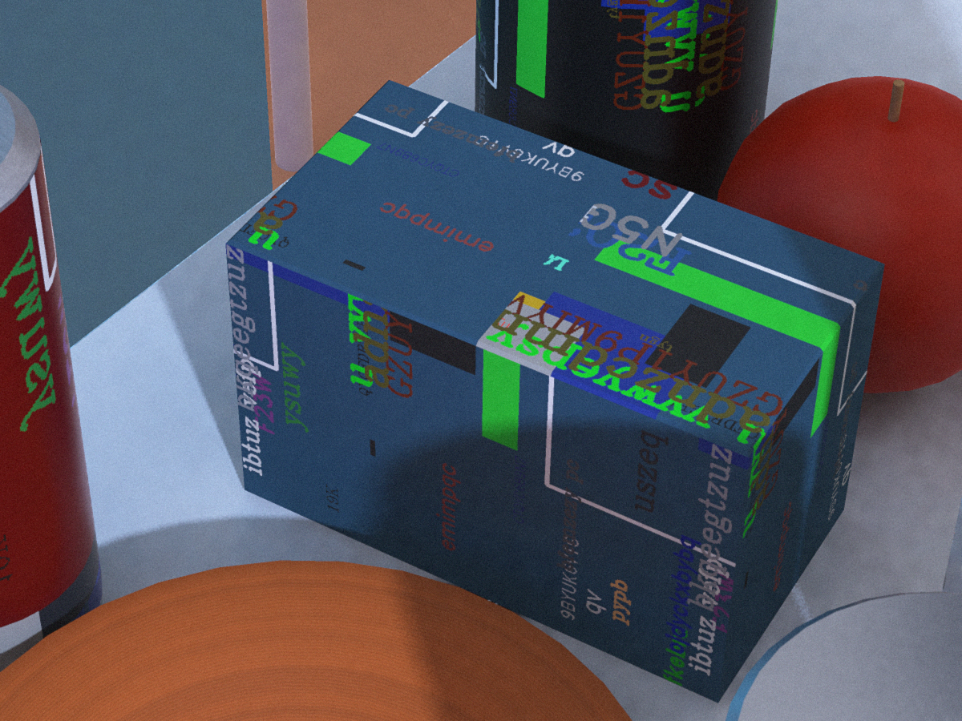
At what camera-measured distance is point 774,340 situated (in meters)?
0.506

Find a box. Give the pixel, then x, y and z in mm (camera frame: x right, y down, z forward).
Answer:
[551, 380], at (14, 4, 500)

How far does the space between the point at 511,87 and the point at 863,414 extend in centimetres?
11.6

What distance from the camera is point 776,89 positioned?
69.2 centimetres

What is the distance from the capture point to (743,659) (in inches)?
21.36

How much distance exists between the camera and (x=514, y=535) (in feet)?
1.762

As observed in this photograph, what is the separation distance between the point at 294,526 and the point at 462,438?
64mm

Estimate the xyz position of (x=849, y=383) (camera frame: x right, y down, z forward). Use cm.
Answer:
(7.9, 0.5, 53.6)

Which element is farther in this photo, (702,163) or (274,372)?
(702,163)

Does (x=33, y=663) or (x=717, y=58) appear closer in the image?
(x=33, y=663)

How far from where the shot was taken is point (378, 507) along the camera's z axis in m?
0.556

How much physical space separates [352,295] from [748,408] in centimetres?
8.5

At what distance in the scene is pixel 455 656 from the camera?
52.6 centimetres

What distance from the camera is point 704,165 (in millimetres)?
614

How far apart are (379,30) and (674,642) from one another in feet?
4.755

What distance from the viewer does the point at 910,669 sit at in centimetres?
37.9

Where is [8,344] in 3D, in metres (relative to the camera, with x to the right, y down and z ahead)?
(-0.089, -0.003, 0.472)

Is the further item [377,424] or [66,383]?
[377,424]
